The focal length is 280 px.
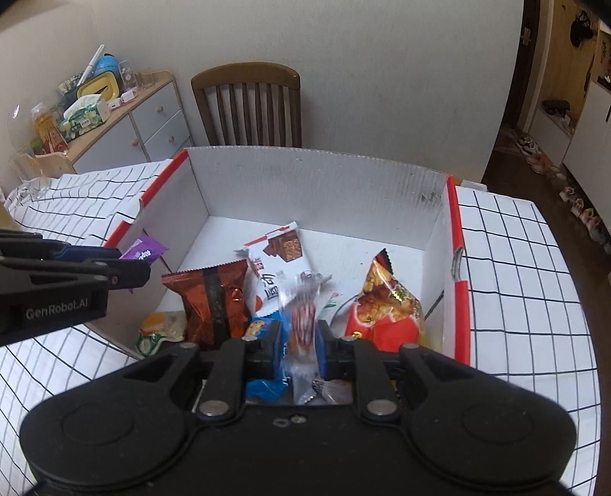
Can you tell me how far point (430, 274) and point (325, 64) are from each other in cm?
86.1

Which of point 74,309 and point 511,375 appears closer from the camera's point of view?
point 74,309

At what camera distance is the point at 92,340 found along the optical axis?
25.4 centimetres

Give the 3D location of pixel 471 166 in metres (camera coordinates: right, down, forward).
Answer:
(0.713, -0.393, 0.984)

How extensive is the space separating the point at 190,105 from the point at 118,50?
1.441 feet

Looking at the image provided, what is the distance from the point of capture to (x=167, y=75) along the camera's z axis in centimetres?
82.9

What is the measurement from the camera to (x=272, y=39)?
0.73 meters

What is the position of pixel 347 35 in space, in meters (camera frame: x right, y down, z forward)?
(0.151, -0.720, 0.686)

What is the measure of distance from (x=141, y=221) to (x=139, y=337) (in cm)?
10.7

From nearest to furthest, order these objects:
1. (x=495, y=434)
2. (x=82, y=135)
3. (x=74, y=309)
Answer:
(x=495, y=434)
(x=74, y=309)
(x=82, y=135)

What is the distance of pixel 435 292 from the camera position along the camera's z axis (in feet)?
0.69

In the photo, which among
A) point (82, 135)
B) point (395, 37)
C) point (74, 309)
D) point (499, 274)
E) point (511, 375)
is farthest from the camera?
point (395, 37)

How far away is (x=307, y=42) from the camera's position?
72.9cm

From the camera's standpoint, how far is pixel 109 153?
637 mm

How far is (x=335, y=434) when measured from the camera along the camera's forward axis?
5.0cm

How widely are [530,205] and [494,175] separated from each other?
1658 millimetres

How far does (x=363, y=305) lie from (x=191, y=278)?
15.4 centimetres

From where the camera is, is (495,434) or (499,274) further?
(499,274)

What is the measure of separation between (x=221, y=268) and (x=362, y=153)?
3.151ft

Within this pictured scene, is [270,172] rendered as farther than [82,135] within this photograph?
No

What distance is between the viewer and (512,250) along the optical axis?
0.951 feet

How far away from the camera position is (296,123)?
2.821ft

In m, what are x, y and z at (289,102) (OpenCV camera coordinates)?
(-0.036, -0.535, 0.852)
